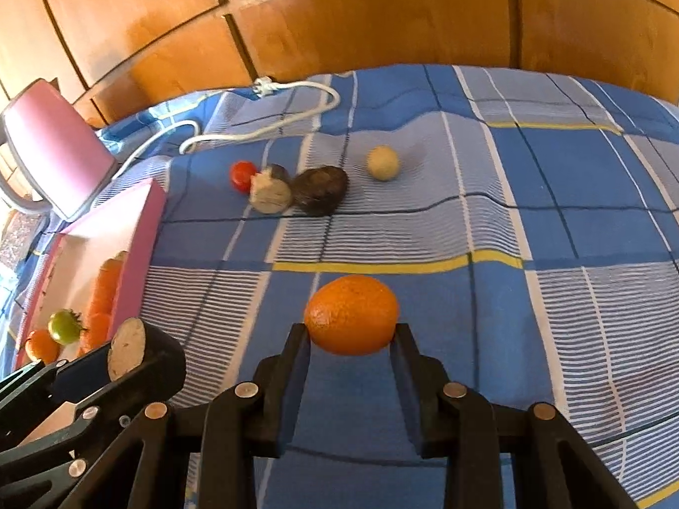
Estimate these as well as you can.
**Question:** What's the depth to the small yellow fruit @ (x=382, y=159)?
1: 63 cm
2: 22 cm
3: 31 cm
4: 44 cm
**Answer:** 2

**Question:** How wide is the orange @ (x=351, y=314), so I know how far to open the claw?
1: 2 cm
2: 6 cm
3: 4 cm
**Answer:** 3

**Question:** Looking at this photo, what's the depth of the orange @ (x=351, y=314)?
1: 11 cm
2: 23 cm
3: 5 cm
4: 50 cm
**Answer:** 1

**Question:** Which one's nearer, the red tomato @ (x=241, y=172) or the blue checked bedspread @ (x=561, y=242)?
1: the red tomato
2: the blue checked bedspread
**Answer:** 2

